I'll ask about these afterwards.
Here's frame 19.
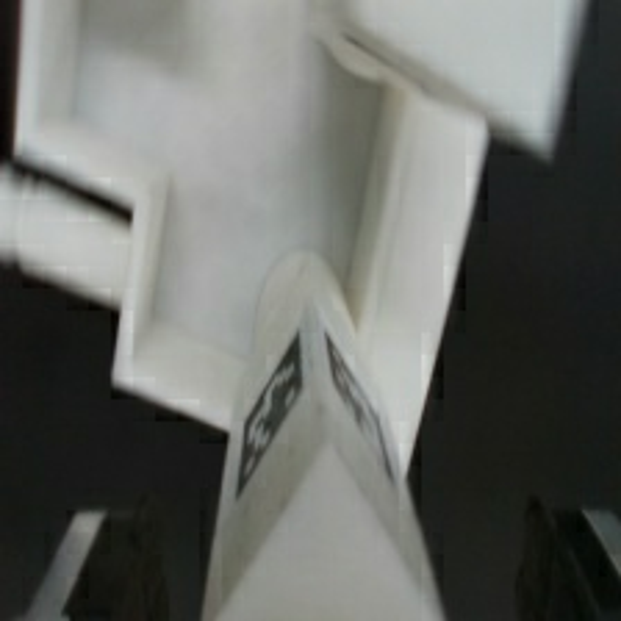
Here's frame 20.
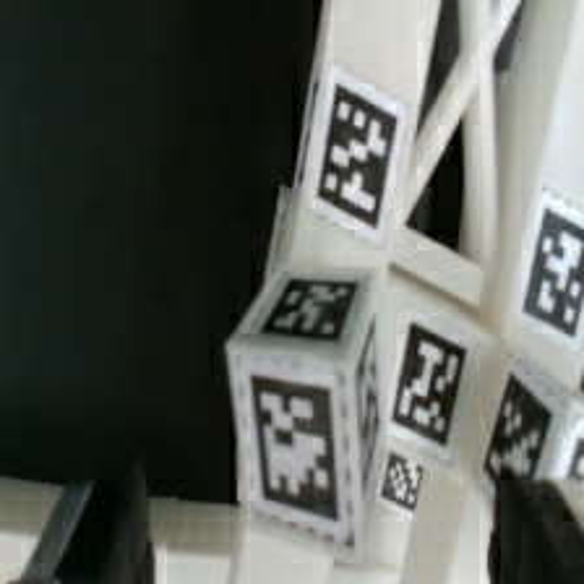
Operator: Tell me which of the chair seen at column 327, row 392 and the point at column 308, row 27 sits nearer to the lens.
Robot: The chair seen at column 327, row 392.
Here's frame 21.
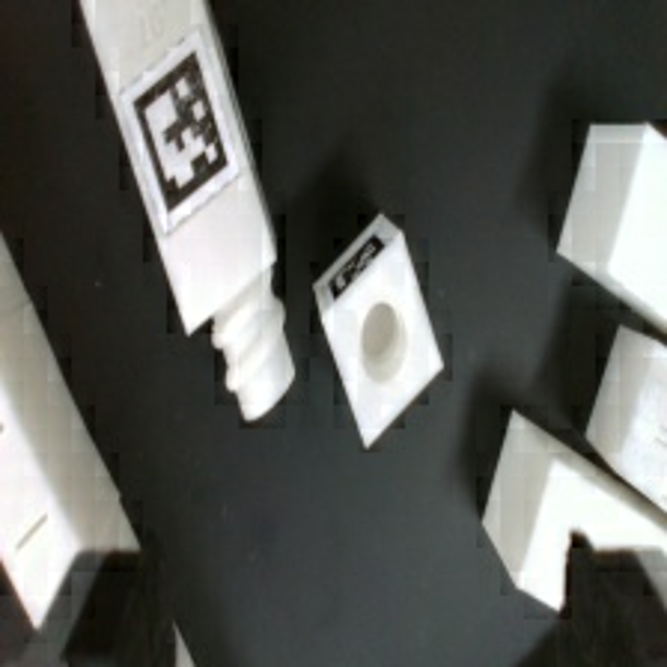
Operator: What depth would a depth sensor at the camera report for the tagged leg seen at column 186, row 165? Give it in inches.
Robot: 5.4 inches.
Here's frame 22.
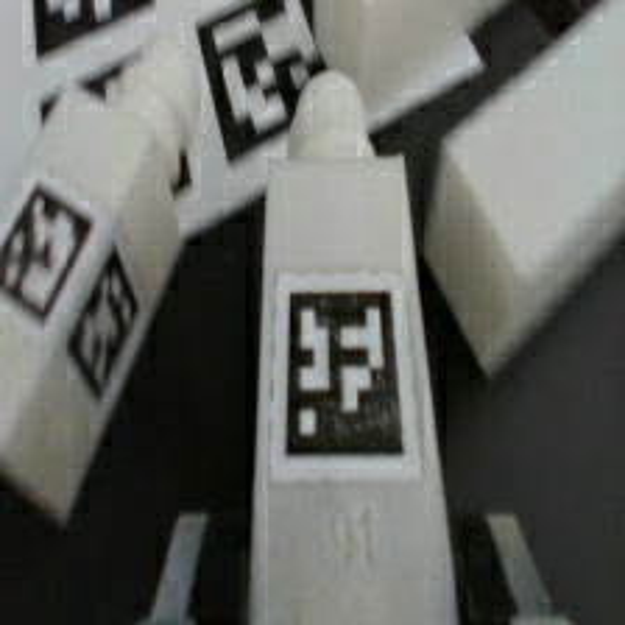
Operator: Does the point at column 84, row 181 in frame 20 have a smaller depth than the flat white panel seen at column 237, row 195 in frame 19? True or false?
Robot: False.
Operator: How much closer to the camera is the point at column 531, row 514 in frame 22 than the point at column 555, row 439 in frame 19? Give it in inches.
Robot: 2.3 inches.
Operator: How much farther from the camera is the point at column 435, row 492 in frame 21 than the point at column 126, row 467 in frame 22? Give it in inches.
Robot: 2.8 inches.
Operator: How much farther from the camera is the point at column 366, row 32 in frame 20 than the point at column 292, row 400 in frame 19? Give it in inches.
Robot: 1.1 inches.
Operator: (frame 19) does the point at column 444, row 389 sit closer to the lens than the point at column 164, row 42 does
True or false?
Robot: False.
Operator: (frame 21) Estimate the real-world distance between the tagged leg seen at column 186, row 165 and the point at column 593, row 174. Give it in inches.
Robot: 5.8 inches.
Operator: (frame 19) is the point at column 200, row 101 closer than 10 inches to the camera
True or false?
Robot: True.
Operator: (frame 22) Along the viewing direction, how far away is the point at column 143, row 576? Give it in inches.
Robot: 4.6 inches.
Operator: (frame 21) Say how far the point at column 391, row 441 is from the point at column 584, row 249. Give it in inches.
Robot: 3.3 inches.
